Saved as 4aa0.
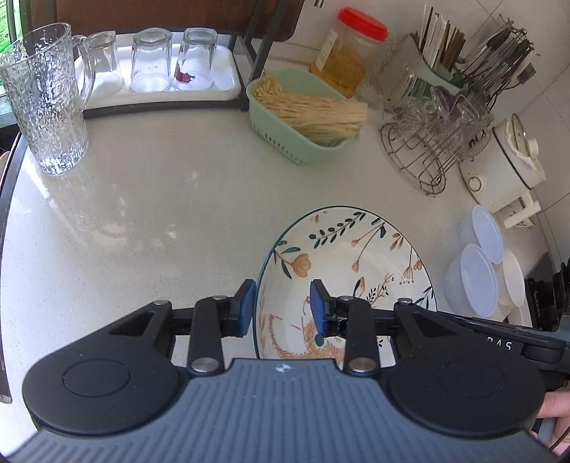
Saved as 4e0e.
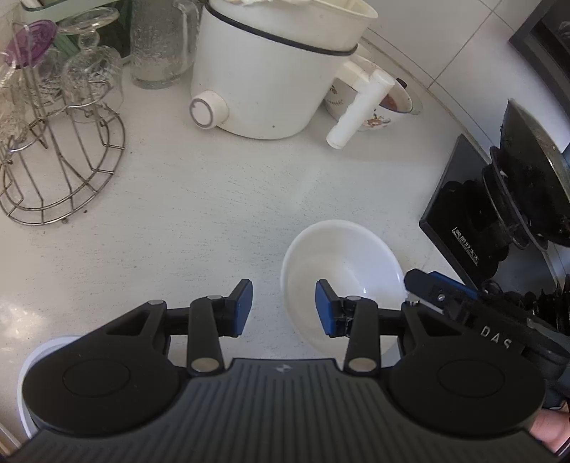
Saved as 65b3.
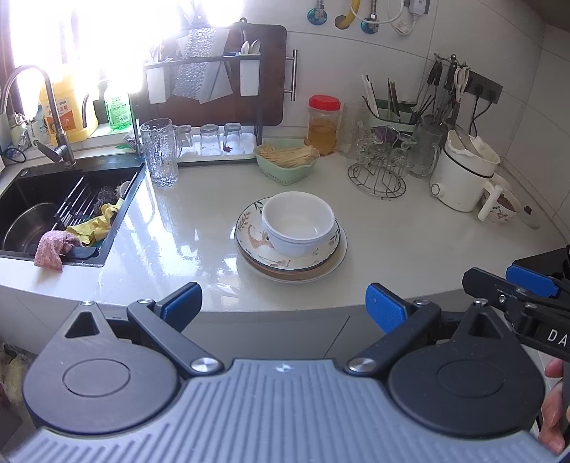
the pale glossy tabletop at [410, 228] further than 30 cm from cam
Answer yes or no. yes
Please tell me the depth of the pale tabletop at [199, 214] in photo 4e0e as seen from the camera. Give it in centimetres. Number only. 23.3
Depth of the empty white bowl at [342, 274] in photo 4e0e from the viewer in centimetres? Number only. 25.0
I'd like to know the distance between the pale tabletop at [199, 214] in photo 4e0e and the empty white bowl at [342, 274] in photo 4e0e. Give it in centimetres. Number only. 14.5
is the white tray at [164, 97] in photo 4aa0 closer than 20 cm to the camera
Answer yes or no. no
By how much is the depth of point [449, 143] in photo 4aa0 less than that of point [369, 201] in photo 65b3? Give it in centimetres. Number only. 20.2
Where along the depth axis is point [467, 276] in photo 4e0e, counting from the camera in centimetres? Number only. 31.5
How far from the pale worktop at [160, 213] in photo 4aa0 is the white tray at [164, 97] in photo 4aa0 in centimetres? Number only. 16.2
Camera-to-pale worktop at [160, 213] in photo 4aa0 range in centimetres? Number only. 24.5
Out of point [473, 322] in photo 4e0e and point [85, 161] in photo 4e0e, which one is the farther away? point [85, 161] in photo 4e0e
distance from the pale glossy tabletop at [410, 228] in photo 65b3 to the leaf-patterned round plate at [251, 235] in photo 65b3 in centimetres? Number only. 36.0
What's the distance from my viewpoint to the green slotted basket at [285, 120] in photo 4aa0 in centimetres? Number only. 30.1
